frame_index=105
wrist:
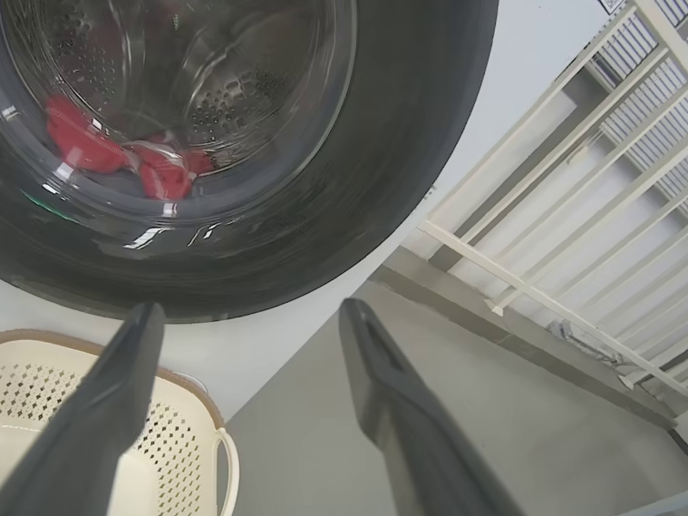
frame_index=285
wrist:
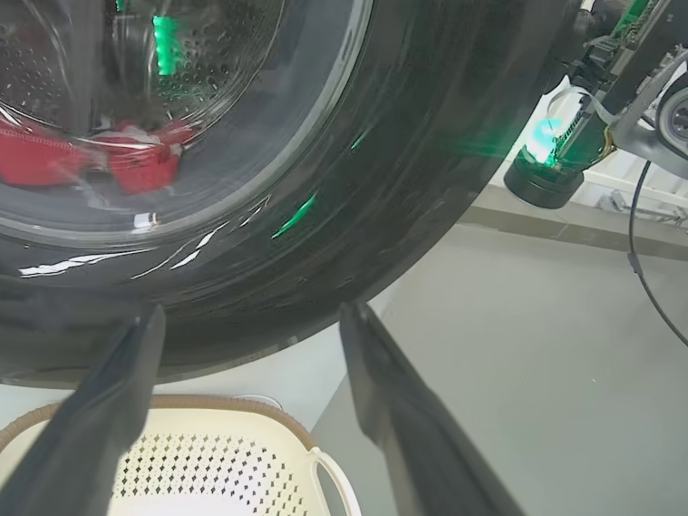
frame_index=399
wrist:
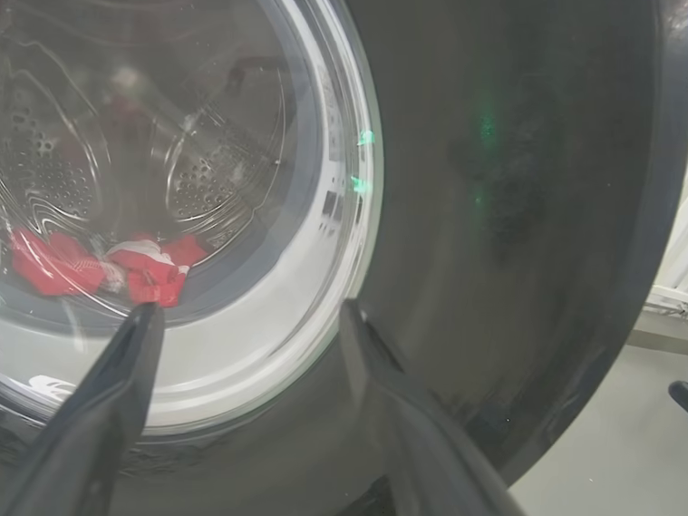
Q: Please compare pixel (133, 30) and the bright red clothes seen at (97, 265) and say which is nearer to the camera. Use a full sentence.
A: Of pixel (133, 30) and the bright red clothes seen at (97, 265), the shallower in depth is pixel (133, 30).
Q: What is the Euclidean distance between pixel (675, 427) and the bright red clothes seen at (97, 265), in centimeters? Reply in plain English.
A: Straight-line distance, pixel (675, 427) to the bright red clothes seen at (97, 265): 159.0 cm.
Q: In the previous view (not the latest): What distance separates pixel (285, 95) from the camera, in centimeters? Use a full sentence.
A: The distance from the camera to pixel (285, 95) comes out to 30.1 cm.
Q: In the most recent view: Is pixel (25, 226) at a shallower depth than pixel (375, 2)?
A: nope
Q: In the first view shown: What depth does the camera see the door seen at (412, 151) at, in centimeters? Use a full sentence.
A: The camera is separated from the door seen at (412, 151) by 38.1 cm.
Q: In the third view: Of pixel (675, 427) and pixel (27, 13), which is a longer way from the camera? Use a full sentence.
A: Of pixel (675, 427) and pixel (27, 13), the camera is farther from pixel (675, 427).
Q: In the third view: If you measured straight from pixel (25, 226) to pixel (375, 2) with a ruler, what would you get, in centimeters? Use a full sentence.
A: The straight-line distance between pixel (25, 226) and pixel (375, 2) is 31.2 cm.
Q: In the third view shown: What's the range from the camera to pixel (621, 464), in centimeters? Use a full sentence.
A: The depth of pixel (621, 464) is 111.3 cm.
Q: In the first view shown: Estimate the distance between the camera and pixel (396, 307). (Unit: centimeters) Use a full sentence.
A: Seen from the camera, pixel (396, 307) lies at a depth of 151.7 cm.
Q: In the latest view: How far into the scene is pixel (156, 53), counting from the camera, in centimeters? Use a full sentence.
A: The range from the camera to pixel (156, 53) is 30.4 cm.
